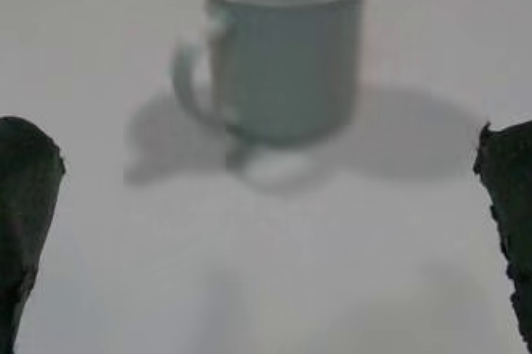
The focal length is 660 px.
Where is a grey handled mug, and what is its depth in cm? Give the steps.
Pixel: (282, 44)
Edges: (200, 38), (359, 50)
Apparent span = √((359 - 200)² + (50 - 38)²) = 159 px
Real span ≈ 8.0 cm
Depth = focal length × real span / apparent span = 660 × 8.0 / 159 = 33.2 cm
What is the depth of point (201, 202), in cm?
27.9
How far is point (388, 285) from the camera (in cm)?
22.7
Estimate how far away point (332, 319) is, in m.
0.217
